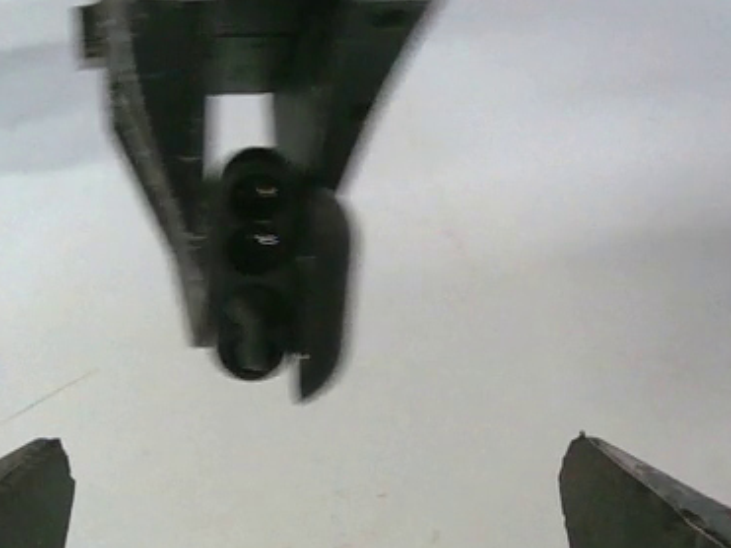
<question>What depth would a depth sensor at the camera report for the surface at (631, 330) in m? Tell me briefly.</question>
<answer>Roughly 0.549 meters from the viewpoint.</answer>
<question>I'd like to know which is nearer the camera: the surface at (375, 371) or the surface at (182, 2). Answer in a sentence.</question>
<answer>The surface at (182, 2) is closer.</answer>
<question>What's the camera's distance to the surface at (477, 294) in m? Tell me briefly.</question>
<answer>0.542 meters, roughly.</answer>
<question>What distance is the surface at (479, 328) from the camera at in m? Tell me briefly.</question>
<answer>Maybe 0.532 meters.</answer>
